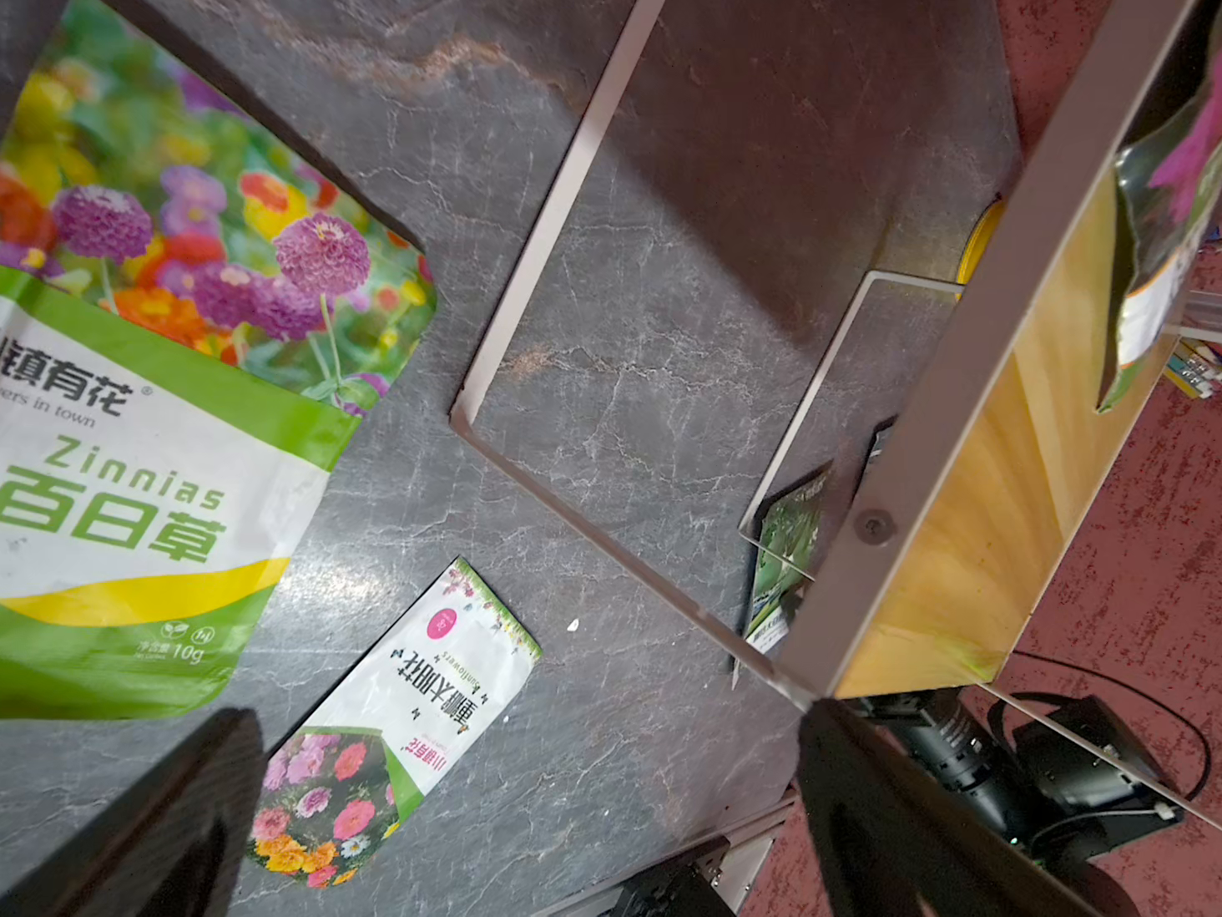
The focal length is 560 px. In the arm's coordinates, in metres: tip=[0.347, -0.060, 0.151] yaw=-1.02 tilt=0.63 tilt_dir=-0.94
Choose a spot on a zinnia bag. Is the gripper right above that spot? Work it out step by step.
Zinnia bag: at (80, 400)
Where the gripper would land: (302, 436)
Offset right in the picture ≈ -0.054 m
Offset up in the picture ≈ 0.027 m
Picture right, in the arm's axes = (cos(yaw), sin(yaw)) = (cos(-1.02), sin(-1.02)) = (0.523, -0.852)
Picture up, in the arm's axes = (-sin(yaw), cos(yaw)) = (0.852, 0.523)
Move = offset right · picture right + offset up · picture up = -0.054 · (0.523, -0.852) + 0.027 · (0.852, 0.523) = (-0.005, 0.060) m
New position = tip + move = (0.347, -0.060) + (-0.005, 0.060) = (0.342, 0.000) m
Length of the move = √((-0.005)² + 0.060²) = 0.060 m
Lined up (within 0.02 m)? 0.060 ≥ 0.02, so no
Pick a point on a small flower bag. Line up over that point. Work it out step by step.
Small flower bag: at (426, 694)
Where the gripper would land: (302, 436)
Offset right in the picture ≈ 0.039 m
Offset up in the picture ≈ -0.149 m
Picture right, in the arm's axes = (cos(yaw), sin(yaw)) = (cos(-1.02), sin(-1.02)) = (0.523, -0.852)
Picture up, in the arm's axes = (-sin(yaw), cos(yaw)) = (0.852, 0.523)
Move = offset right · picture right + offset up · picture up = 0.039 · (0.523, -0.852) + (-0.149) · (0.852, 0.523) = (-0.107, -0.111) m
New position = tip + move = (0.347, -0.060) + (-0.107, -0.111) = (0.240, -0.171) m
Length of the move = √((-0.107)² + (-0.111)²) = 0.154 m
Lined up before moving (within 0.02 m)? 0.154 ≥ 0.02, so no
